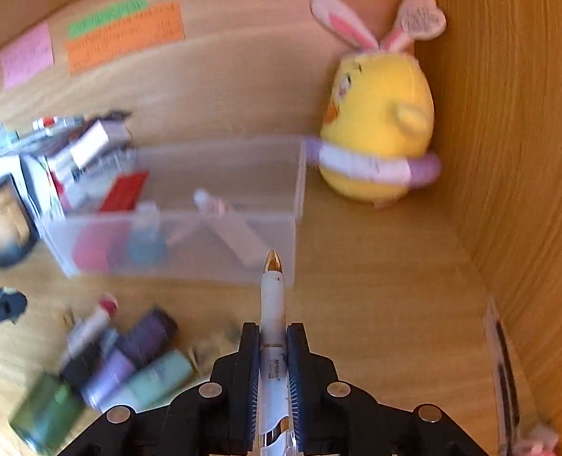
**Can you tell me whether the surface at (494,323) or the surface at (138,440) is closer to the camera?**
The surface at (138,440)

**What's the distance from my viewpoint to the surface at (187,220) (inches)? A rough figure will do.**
8 in

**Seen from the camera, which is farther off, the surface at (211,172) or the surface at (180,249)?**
The surface at (211,172)

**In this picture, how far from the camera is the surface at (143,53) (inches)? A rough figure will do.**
14 in

